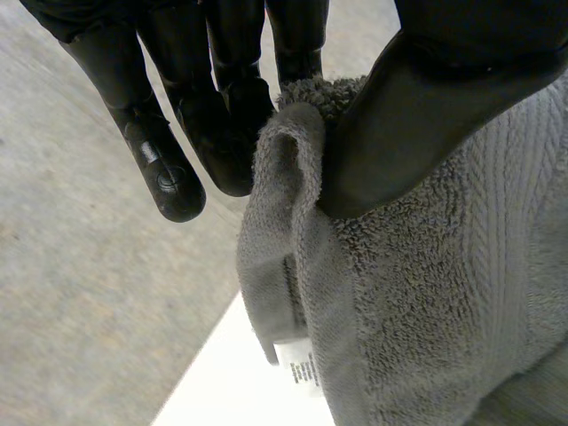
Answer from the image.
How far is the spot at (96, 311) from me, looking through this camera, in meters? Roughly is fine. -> 0.61 m
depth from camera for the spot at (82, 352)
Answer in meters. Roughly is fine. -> 0.60 m
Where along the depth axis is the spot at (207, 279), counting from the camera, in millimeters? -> 690 mm
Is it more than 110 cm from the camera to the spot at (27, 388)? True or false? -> false
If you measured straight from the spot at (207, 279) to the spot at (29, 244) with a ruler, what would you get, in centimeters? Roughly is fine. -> 30 cm
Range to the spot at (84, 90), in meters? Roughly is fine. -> 0.62 m
